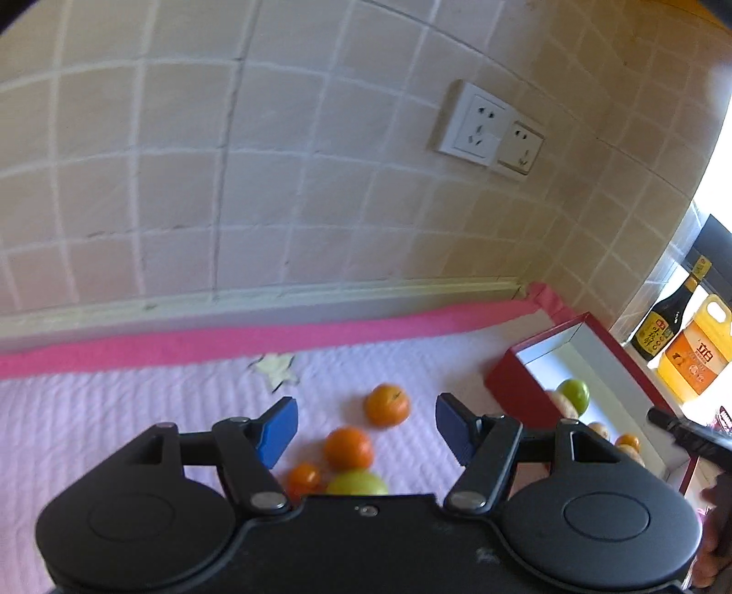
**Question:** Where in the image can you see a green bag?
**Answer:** not in view

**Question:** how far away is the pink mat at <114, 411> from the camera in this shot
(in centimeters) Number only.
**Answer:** 22

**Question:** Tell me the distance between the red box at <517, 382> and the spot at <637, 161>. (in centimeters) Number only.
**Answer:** 40

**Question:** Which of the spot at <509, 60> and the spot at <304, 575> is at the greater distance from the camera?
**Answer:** spot at <509, 60>

